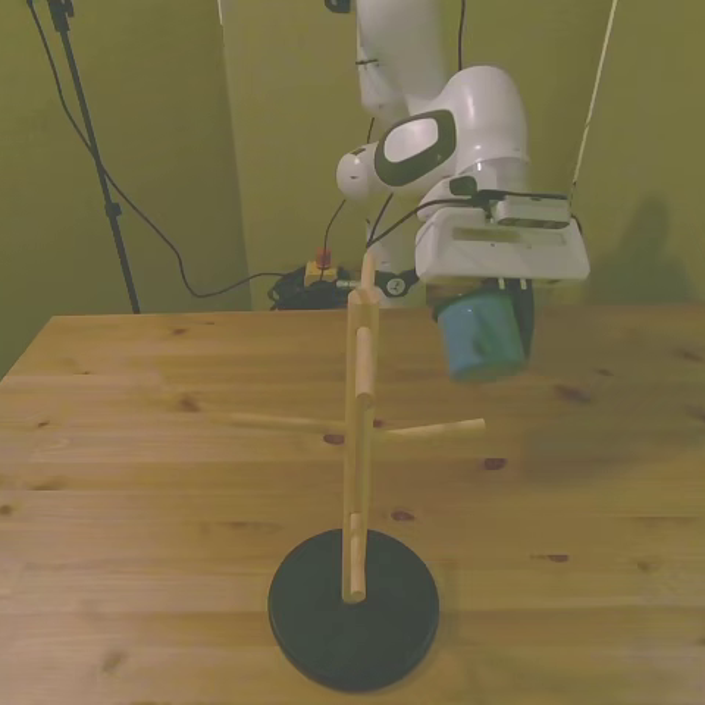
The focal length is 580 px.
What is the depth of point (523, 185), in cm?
62.3
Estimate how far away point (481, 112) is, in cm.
64.1
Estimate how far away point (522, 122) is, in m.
0.650
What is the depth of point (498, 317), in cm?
63.3
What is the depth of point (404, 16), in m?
0.772
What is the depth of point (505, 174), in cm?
62.2
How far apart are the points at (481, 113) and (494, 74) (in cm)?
5.5
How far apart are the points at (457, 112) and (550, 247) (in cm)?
18.7
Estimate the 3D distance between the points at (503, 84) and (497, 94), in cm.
1.8
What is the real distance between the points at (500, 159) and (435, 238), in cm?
11.8
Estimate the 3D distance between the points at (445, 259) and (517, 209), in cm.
10.3
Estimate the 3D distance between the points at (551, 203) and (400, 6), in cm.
34.9
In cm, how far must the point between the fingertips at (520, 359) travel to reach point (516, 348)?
1.6
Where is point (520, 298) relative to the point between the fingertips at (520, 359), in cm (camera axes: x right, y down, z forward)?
0.2, -6.5, 0.4
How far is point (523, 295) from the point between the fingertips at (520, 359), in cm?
6.9
